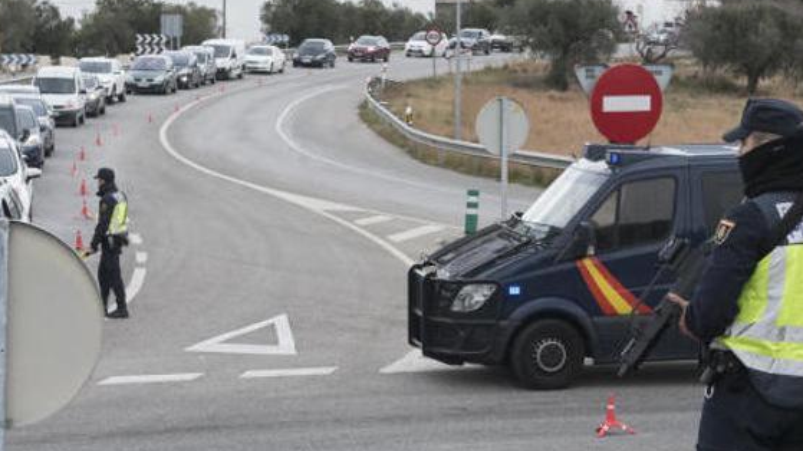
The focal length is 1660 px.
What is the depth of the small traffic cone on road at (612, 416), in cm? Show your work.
Edges: (612, 395), (612, 435)
Real size ≈ 29.8 cm
Size in pixels = 435 − 395 = 40 px
Depth = focal length × real size ÷ size in pixels = 1660 × 29.8 ÷ 40 = 1236.7 cm
